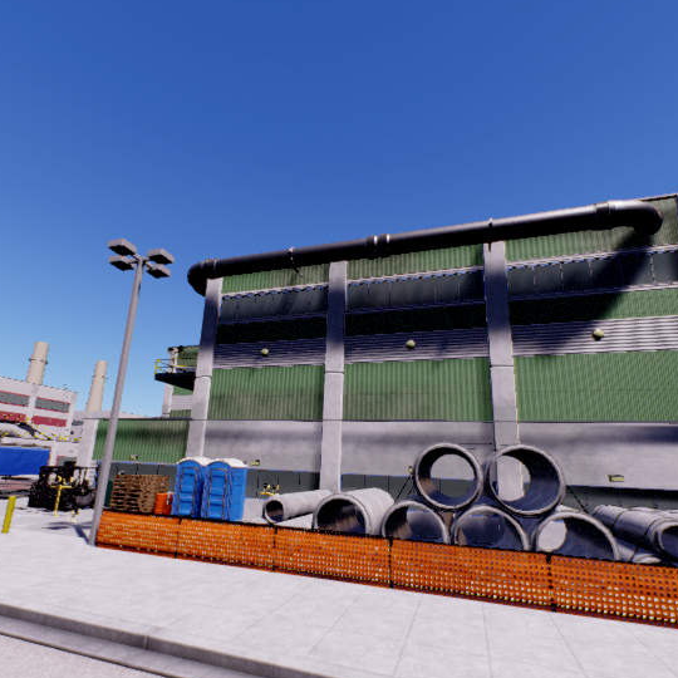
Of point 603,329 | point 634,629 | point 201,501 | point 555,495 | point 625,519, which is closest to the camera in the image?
point 634,629

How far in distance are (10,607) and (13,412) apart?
256 feet

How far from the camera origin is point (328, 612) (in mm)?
7298

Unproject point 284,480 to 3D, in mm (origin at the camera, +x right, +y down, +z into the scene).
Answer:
(-2829, 7287, 20057)

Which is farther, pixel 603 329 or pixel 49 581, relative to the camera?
pixel 603 329

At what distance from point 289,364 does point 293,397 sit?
1846 millimetres

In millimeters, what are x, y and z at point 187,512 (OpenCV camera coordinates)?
(-7400, 8515, 18778)

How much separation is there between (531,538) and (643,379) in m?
10.1

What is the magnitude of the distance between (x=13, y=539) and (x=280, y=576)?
9.29 m

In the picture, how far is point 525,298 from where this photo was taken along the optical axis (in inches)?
764

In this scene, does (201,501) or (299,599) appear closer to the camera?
(299,599)

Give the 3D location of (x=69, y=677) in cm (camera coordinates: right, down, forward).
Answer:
(-367, 461, 503)

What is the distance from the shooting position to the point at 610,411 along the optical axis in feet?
55.6

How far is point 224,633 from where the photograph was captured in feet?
20.0

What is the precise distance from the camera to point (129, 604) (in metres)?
7.07

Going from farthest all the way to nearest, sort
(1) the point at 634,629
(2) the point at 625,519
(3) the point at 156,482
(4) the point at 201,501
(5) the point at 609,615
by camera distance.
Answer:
(3) the point at 156,482 > (4) the point at 201,501 > (2) the point at 625,519 > (5) the point at 609,615 > (1) the point at 634,629

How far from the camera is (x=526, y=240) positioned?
66.5 feet

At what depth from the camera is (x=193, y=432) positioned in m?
22.0

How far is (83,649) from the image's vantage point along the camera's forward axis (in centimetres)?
566

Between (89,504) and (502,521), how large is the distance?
2085 cm

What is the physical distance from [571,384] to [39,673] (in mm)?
19106

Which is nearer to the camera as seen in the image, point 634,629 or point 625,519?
point 634,629

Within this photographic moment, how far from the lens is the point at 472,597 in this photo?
344 inches
